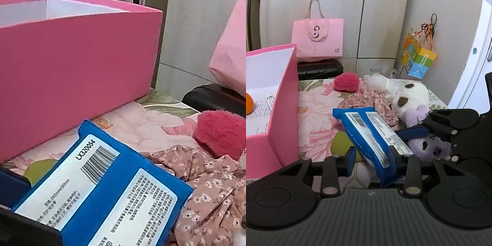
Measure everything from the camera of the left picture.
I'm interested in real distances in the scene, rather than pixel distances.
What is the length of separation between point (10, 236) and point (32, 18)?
1.339 ft

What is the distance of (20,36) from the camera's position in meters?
0.20

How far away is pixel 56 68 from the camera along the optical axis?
241mm

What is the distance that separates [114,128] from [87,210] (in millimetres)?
176

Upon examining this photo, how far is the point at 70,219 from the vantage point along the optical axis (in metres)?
0.13

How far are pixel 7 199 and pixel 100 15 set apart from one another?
7.20 inches

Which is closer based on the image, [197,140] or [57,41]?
[57,41]

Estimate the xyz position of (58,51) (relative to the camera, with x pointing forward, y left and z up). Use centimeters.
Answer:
(23.4, 4.9, 5.9)

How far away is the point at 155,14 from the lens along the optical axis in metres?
0.33

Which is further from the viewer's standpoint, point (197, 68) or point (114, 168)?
point (197, 68)

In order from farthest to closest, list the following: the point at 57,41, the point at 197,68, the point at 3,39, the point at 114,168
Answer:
the point at 197,68
the point at 57,41
the point at 3,39
the point at 114,168

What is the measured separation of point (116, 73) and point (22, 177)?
0.19 meters

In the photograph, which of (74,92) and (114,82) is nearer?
(74,92)

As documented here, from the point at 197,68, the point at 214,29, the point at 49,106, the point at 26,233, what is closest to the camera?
the point at 26,233

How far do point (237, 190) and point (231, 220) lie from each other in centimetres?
3.4

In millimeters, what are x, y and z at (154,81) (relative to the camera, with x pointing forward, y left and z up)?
(1177, -124, 164)

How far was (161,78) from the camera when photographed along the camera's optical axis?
1126 millimetres

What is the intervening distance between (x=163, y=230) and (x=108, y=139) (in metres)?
0.06

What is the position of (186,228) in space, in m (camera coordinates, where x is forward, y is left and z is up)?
(0.165, -0.038, -0.059)

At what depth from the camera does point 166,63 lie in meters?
1.09

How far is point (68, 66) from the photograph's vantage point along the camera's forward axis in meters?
0.25

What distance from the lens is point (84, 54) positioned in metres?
0.26

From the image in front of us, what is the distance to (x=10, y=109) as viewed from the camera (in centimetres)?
21.7
